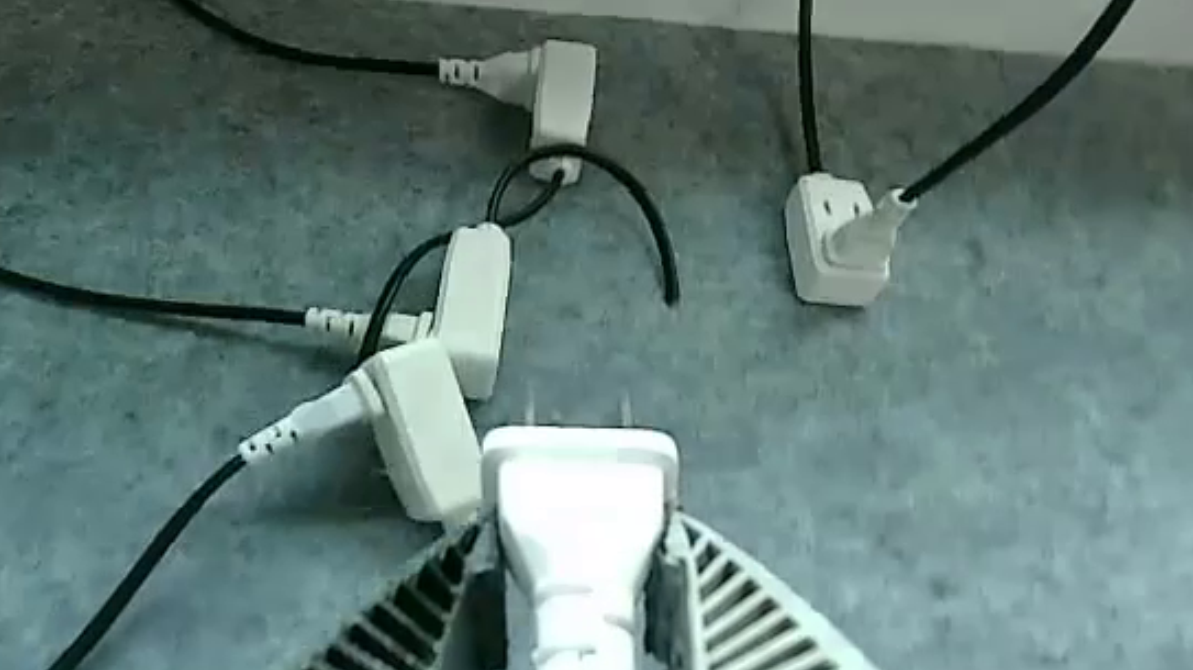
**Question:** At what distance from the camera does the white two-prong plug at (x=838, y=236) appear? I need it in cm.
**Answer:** Depth: 35.9cm.

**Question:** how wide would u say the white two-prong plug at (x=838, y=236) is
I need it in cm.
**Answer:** It measures about 4.0cm.

